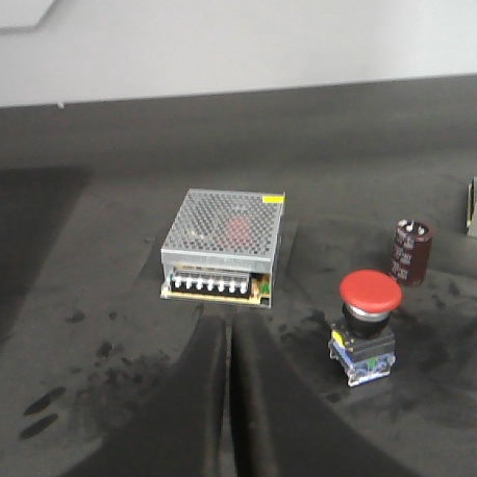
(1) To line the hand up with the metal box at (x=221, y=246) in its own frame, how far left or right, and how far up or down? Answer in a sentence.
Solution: To line the gripper up with the metal box at (x=221, y=246) in its own frame, it should move 2 mm to the left and 112 mm down.
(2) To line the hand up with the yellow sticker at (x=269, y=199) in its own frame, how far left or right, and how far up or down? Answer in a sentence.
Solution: Go 45 mm to the right and 95 mm down.
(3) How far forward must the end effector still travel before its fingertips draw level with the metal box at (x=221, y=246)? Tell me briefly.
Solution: 302 mm forward.
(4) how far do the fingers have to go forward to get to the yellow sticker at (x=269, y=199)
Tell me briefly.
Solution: About 375 mm, forward only.
